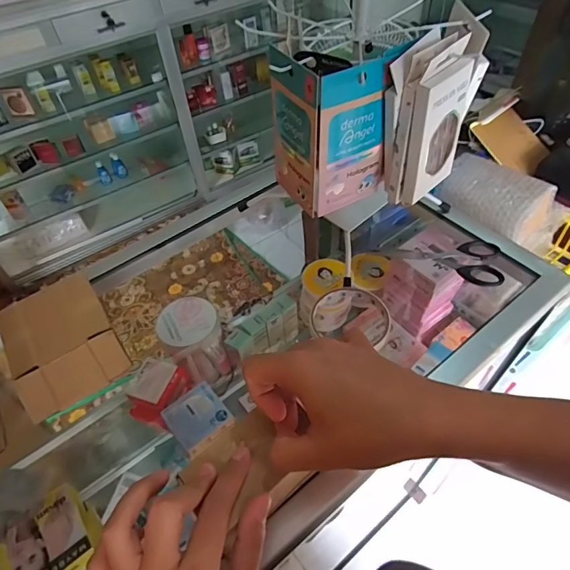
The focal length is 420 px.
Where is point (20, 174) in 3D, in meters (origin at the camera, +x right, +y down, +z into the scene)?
(-0.987, -0.411, 1.562)

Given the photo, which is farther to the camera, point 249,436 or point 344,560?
point 344,560

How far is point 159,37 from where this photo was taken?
1.49 m

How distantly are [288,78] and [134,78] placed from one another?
1.52 metres

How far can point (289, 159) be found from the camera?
1.386 ft

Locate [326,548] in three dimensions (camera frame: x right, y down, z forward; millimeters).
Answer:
(116, 725, 1154)

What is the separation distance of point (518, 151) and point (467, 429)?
0.95 meters

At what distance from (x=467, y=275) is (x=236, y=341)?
322mm

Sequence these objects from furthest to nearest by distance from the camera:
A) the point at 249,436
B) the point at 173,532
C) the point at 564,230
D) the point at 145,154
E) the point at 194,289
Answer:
the point at 145,154 → the point at 194,289 → the point at 564,230 → the point at 249,436 → the point at 173,532

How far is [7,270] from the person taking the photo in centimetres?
167.3

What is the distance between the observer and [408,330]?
648mm

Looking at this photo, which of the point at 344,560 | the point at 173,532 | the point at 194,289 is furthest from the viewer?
the point at 194,289

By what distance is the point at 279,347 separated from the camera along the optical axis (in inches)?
26.74

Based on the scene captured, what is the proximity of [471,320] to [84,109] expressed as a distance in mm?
1588

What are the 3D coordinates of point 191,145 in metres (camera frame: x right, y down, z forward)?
(-0.401, -0.596, 1.795)

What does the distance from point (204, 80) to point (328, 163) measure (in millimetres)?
1612

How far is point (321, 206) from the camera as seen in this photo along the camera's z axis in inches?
16.80

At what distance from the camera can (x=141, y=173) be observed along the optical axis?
6.602 ft

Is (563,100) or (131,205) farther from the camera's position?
(131,205)

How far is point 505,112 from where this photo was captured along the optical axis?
0.98 m

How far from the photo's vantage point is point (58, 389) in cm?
40.2

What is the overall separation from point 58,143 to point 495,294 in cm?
159.4

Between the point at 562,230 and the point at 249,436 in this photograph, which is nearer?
the point at 249,436
